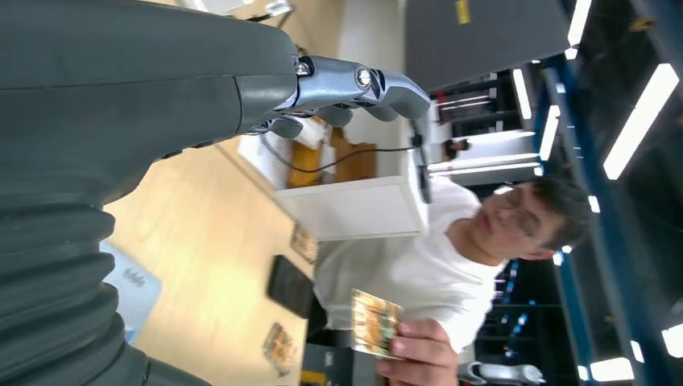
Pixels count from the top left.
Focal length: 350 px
In camera coordinates, the spot at 170,165 has a depth of 41.4 centimeters.
